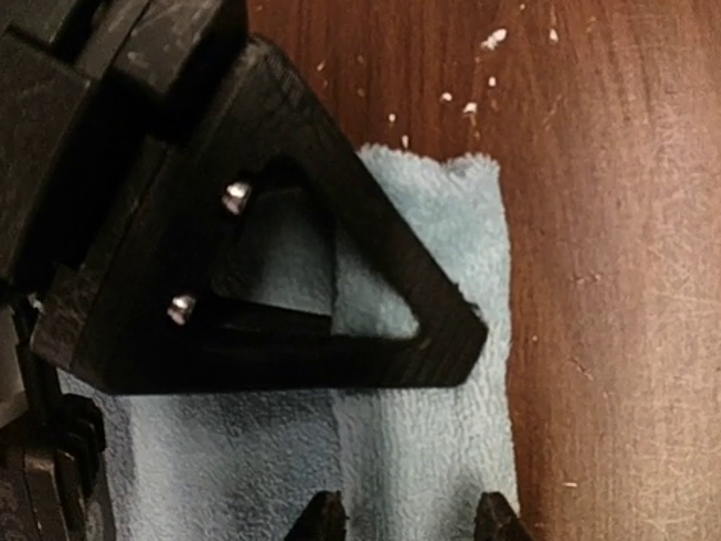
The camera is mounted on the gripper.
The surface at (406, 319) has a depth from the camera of 4.3 inches.
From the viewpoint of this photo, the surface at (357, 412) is 4.7 inches away.
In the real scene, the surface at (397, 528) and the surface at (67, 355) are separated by 3.4 inches, point to point.
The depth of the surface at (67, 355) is 2.9 inches.
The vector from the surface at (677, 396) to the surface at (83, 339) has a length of 5.2 inches.
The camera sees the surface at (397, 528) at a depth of 4.6 inches.
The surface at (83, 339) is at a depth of 2.9 inches.
